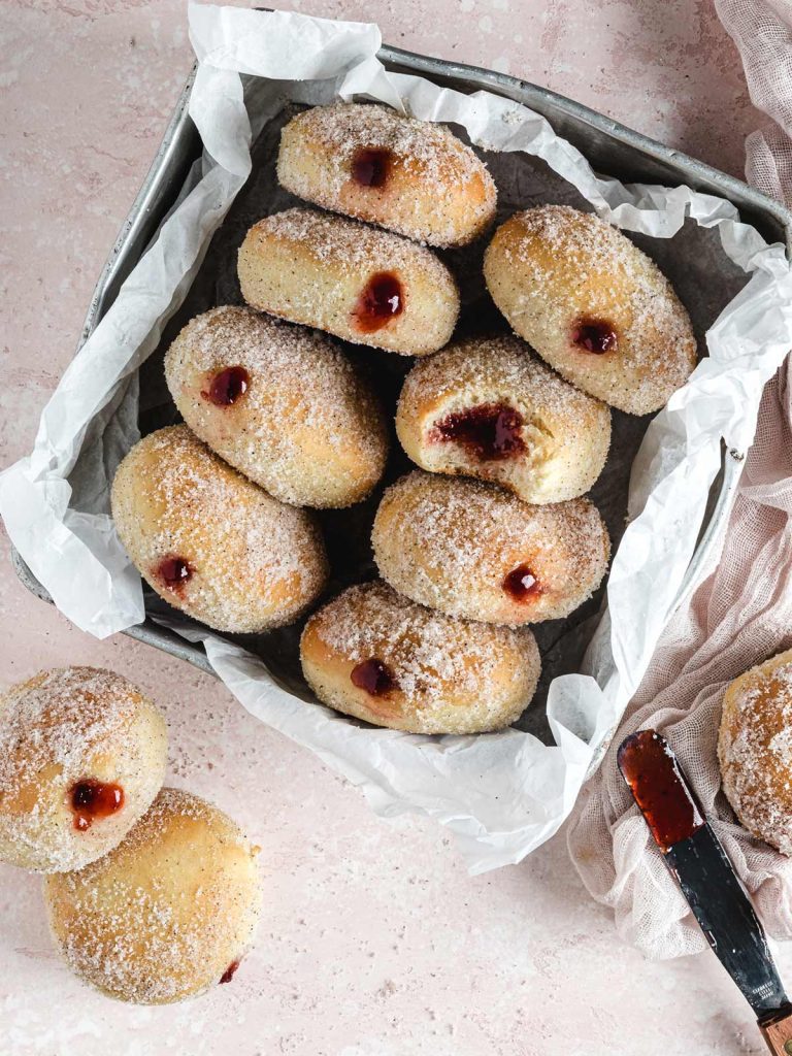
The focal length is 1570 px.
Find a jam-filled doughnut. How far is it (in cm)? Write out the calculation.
Location: (416, 664)
Endpoints: (302, 641), (534, 688)
Span in pixels = sqrt((534 - 302)^2 + (688 - 641)^2) = 237 px
Real span ≈ 8.1 cm
Distance = focal length * real span / span in pixels = 1570 * 8.1 / 237 = 53.7 cm
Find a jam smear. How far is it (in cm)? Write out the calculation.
Location: (659, 788)
Endpoints: (633, 733), (683, 838)
Span in pixels = sqrt((683 - 633)^2 + (838 - 733)^2) = 116 px
Real span ≈ 4.3 cm
Distance = focal length * real span / span in pixels = 1570 * 4.3 / 116 = 58.2 cm
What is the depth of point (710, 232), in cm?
54.1
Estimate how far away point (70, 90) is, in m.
0.599
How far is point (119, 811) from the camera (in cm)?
54.8
